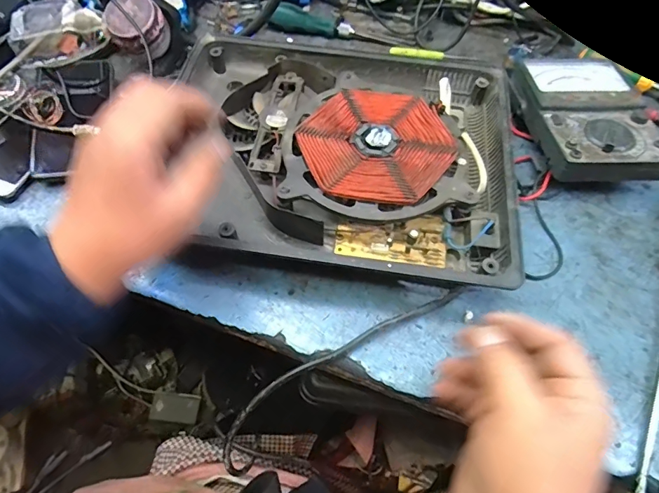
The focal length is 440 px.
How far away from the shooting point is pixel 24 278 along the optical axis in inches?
10.18

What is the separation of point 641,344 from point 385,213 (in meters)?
0.246

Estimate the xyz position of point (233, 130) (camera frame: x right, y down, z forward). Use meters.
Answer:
(-0.105, -0.126, 0.479)

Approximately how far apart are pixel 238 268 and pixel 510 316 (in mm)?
241

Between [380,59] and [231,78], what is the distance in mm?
174

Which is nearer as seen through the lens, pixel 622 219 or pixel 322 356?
pixel 322 356

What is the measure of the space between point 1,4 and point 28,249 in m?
0.451

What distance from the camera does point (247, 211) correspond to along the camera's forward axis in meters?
0.419

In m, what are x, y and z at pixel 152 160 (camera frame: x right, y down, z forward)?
(-0.112, -0.054, 0.277)

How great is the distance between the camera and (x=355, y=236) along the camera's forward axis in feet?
1.330

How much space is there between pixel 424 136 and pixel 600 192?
7.92 inches

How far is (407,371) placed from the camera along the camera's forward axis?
360 millimetres

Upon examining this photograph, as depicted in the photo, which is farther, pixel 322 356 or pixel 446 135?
pixel 446 135

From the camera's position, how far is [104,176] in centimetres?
26.8

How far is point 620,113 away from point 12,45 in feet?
2.185

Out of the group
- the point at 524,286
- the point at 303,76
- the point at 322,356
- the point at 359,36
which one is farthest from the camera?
the point at 359,36

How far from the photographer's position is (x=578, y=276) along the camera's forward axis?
0.410m

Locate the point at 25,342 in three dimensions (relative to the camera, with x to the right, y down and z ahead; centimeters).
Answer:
(-18.3, 5.8, 26.4)

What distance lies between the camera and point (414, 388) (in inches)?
13.91

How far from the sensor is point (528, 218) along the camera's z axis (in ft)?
1.447

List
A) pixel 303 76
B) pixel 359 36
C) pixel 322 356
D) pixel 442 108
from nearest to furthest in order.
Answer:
pixel 322 356 < pixel 442 108 < pixel 303 76 < pixel 359 36

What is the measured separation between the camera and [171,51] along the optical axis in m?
0.540

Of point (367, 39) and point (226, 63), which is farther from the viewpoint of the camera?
point (367, 39)
